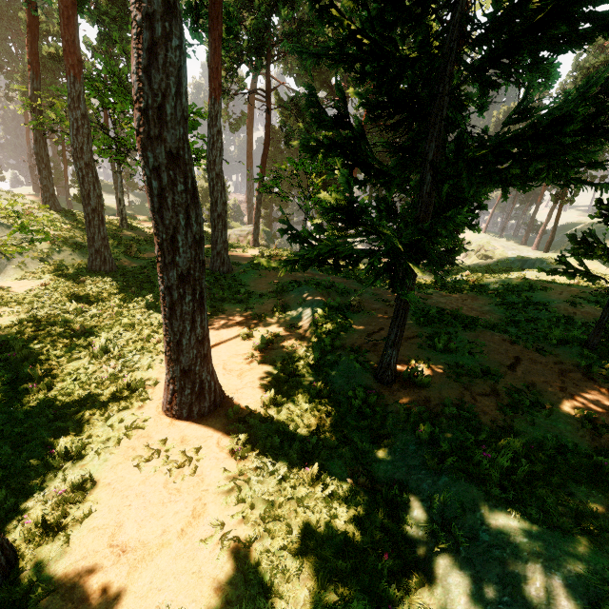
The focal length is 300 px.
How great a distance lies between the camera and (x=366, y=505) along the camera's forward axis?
5.21 metres

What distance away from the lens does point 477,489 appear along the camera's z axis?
4812 millimetres

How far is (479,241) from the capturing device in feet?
230

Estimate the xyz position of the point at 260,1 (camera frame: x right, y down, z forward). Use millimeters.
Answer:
(-3340, -22877, 22984)

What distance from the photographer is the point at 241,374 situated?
872 cm

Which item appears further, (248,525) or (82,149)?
(82,149)

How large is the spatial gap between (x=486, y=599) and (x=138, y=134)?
330 inches

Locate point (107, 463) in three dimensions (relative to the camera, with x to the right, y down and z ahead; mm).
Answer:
(-3822, 3085, 5895)

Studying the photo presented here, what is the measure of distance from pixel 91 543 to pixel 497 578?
5.75m

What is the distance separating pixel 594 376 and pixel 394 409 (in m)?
5.94

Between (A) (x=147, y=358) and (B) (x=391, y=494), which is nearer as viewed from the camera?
(B) (x=391, y=494)

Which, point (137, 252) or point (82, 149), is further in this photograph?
point (137, 252)

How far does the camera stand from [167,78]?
4898mm

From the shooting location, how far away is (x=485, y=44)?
4832 mm

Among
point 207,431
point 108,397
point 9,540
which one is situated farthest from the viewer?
point 108,397

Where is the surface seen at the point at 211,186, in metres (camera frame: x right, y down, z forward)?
(-5.11, -6.48, 16.78)

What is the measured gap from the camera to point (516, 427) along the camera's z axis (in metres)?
6.32

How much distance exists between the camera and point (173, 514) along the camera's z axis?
498 cm

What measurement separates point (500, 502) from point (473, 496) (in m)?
0.36

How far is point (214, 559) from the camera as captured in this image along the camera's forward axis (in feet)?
14.3

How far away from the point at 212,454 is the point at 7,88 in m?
68.5

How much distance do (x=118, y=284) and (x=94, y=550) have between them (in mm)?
13413

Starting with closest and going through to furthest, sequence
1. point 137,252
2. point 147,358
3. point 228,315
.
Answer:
1. point 147,358
2. point 228,315
3. point 137,252
